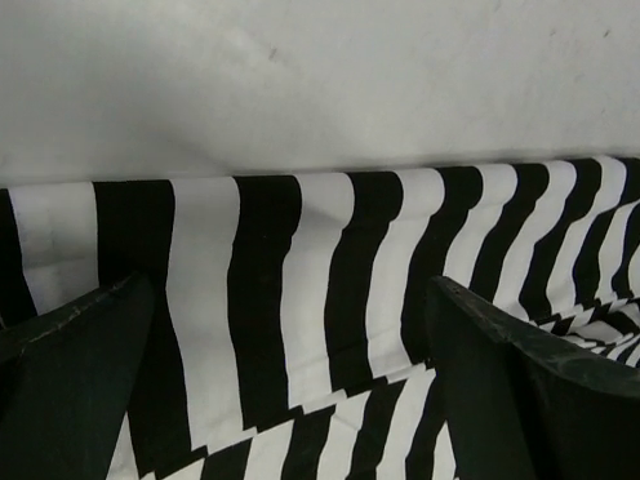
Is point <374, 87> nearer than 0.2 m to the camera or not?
Yes
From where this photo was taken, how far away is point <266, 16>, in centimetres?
13.4 cm
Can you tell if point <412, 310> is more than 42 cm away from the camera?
No
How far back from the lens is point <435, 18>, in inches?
6.4 in
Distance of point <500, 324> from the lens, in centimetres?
10.4 cm
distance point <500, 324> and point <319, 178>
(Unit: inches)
3.0 in
